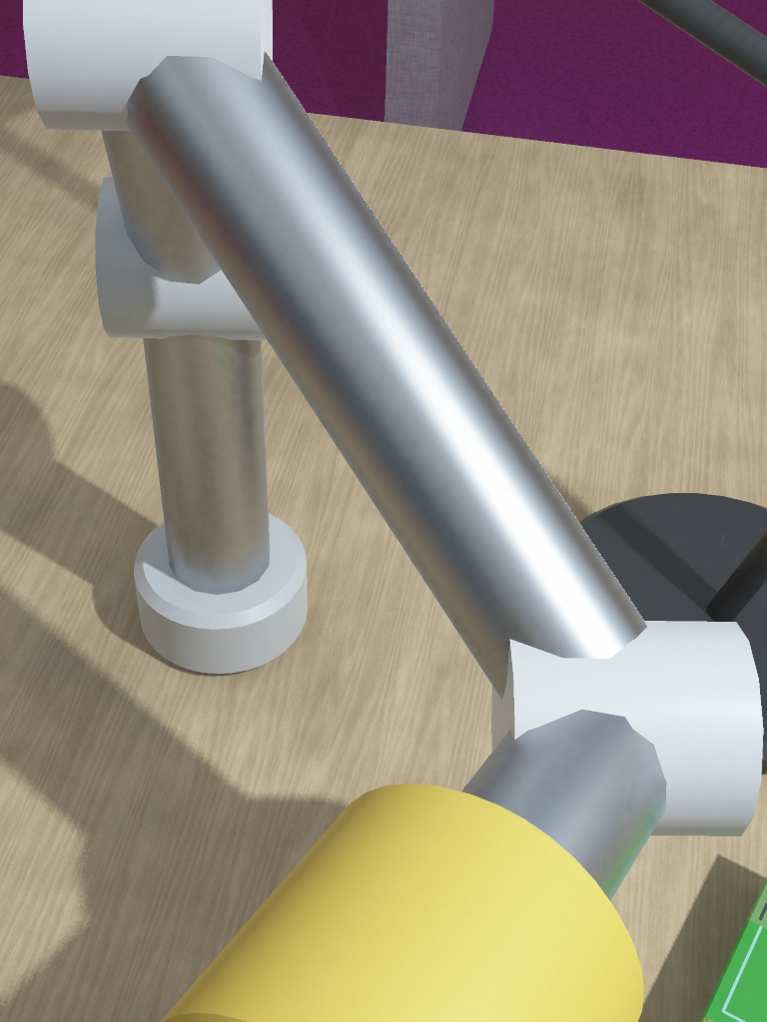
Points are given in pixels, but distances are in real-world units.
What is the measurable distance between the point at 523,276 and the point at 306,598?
27.5 centimetres

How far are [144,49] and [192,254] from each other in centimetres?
9.0

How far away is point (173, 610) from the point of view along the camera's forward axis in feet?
1.79

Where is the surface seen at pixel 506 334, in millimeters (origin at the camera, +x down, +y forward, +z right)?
(-92, 732, 64)

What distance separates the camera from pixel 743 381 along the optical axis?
2.326 feet

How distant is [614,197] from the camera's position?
83.0 cm

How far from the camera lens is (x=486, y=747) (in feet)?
1.78

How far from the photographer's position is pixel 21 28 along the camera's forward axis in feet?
9.25

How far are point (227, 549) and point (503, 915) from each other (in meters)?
0.29

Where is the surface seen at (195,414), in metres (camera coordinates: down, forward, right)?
(-0.033, 0.486, -0.065)

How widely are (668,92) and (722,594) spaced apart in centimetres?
233.4

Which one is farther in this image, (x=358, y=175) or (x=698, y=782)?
(x=358, y=175)

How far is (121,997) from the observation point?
46.7cm

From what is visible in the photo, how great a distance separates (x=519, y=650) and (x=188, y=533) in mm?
225

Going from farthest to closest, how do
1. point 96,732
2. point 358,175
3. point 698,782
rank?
point 358,175 → point 96,732 → point 698,782

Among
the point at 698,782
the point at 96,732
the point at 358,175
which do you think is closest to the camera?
the point at 698,782

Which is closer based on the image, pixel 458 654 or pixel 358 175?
pixel 458 654

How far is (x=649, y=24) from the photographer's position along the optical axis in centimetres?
290.7

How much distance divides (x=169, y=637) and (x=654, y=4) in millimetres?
291

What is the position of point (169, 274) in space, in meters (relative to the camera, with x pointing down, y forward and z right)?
(-0.073, 0.438, -0.067)

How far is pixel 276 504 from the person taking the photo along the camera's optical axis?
637mm

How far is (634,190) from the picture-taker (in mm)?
836

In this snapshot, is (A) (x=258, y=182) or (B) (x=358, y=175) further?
(B) (x=358, y=175)
